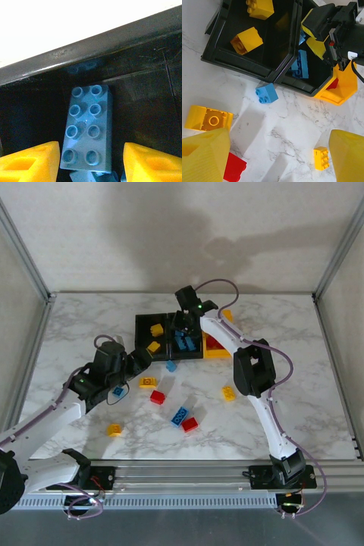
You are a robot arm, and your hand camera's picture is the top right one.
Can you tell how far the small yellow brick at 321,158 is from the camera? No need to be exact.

0.35m

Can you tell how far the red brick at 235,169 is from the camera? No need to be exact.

0.21m

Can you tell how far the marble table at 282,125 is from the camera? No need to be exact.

0.31m

